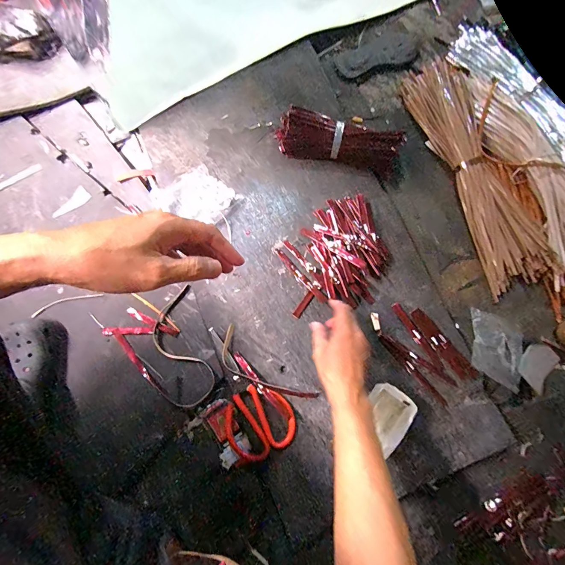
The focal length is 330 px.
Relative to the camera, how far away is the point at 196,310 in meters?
0.607

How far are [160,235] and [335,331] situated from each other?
31.7 centimetres

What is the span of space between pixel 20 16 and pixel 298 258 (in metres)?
0.778

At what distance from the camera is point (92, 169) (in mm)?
672

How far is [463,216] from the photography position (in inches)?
26.20

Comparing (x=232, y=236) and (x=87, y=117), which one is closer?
(x=232, y=236)

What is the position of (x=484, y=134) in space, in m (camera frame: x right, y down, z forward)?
(0.430, -0.315, 0.703)

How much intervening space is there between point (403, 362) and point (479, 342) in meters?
0.147

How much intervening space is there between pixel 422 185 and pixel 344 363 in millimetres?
430

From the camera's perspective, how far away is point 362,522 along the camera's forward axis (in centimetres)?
34.2

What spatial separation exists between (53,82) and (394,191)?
0.789 m

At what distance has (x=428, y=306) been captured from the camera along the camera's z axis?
0.613 metres

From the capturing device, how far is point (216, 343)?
57.3 cm

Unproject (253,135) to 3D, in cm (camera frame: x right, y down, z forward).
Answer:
(-6.3, -31.5, 70.3)

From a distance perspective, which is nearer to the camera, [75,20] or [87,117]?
[75,20]

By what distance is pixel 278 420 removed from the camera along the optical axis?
1.802ft

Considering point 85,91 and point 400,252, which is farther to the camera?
point 85,91

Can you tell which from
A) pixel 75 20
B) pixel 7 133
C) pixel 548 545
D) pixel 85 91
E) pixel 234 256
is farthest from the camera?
pixel 85 91

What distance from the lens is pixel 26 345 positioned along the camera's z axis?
544mm

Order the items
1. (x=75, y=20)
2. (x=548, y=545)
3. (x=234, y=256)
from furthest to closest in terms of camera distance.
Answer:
(x=75, y=20), (x=548, y=545), (x=234, y=256)

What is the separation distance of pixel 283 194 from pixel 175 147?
0.818ft

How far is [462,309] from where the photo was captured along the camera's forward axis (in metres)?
0.625

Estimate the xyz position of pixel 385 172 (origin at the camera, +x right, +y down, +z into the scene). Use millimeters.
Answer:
(213, -227, 679)
